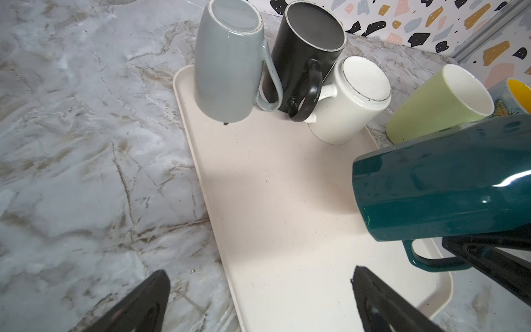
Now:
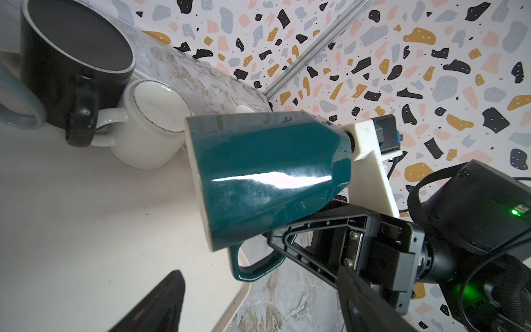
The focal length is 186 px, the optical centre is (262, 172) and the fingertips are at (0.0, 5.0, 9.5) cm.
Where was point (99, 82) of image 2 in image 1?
[321, 62]
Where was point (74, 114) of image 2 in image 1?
[299, 95]
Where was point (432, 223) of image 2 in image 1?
out of view
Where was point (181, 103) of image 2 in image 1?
[380, 73]
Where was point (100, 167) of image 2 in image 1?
[303, 140]
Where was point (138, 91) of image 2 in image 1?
[346, 66]
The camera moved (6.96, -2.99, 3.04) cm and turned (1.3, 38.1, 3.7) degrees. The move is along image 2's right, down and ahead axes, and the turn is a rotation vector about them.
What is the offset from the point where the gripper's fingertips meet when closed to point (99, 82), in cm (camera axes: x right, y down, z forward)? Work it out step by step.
In image 1: (321, 62)
Lens distortion: small
Corrected for the turn = (321, 62) rotated by (-1.3, -38.1, -3.7) degrees = (185, 65)
Disparity in x = 185 − 99 = 86 px
Pixels from centre = 185 − 262 = -77 px
Depth = (focal length × move right − pixels from centre × move ahead) / disparity = (186 × 6.96 − (-77) × 3.04) / 86 = (1294.56 − (-234.08)) / 86 = 1528.64 / 86 = 17.8 cm
Right of the camera ≈ -15.6 cm
Down from the camera ≈ -8.1 cm
Offset = (right, down, depth) − fingertips = (-15.6, -8.1, 17.8) − (0.0, 5.0, 9.5) = (-15.6, -13.1, 8.3) cm
Between the fingers? no
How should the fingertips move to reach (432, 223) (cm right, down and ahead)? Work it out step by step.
In image 1: out of view, so can't triangulate
Estimated depth ≈ 17.2 cm
Right of the camera ≈ 15.8 cm
Down from the camera ≈ 4.3 cm
Offset = (right, down, depth) − fingertips = (15.8, 4.3, 17.2) − (0.0, 5.0, 9.5) = (15.8, -0.7, 7.7) cm
Between the fingers? no
